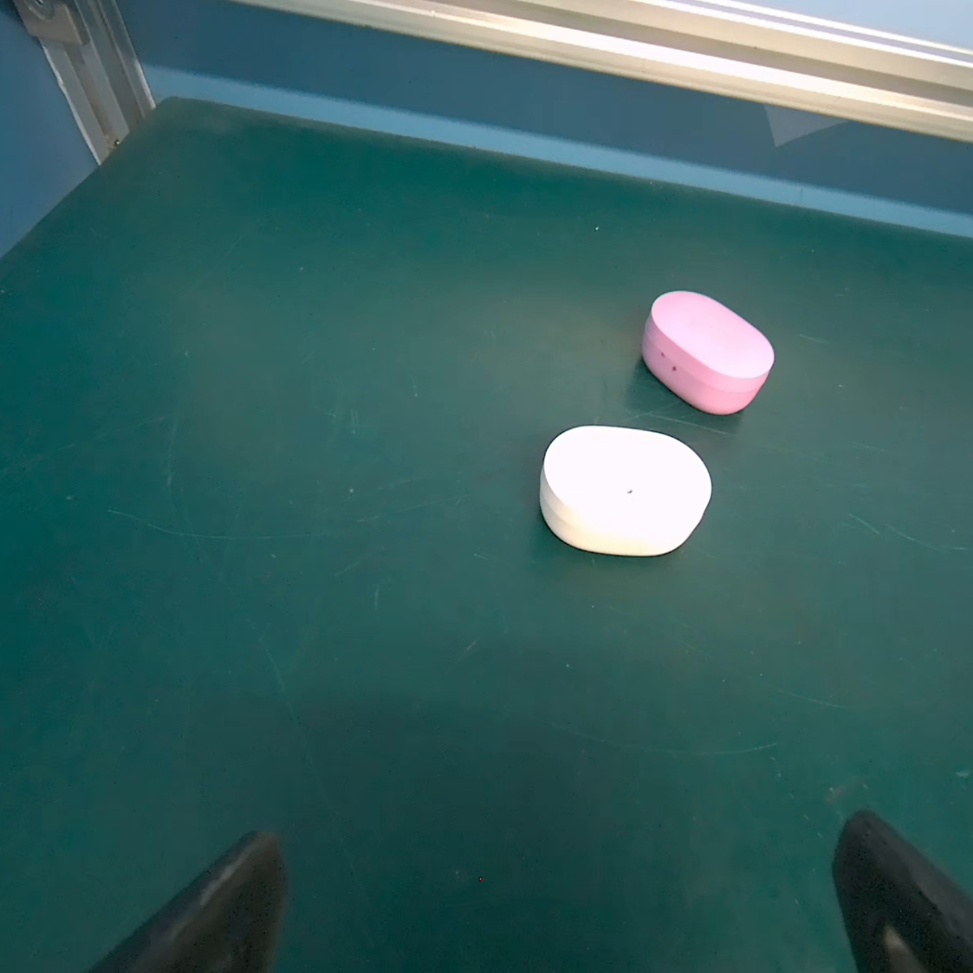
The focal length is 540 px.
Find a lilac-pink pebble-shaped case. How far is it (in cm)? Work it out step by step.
Position in the image: (704, 349)
Endpoints: (649, 316), (759, 389)
Span in pixels = sqrt((759 - 649)**2 + (389 - 316)**2) = 132 px
Real span ~ 5.6 cm
Depth = focal length * real span / span in pixels = 540 * 5.6 / 132 = 22.9 cm
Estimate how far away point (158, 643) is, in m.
0.17
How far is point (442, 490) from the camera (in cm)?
21.1
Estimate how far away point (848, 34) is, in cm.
28.2
